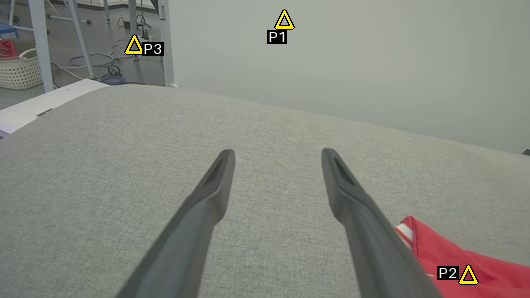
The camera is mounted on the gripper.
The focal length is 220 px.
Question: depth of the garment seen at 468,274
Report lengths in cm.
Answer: ~18.2 cm

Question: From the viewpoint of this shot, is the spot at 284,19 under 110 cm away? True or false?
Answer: true

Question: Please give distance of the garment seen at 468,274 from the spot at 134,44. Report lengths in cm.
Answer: ~182.8 cm

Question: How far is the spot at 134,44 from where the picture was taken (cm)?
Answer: ~143.7 cm

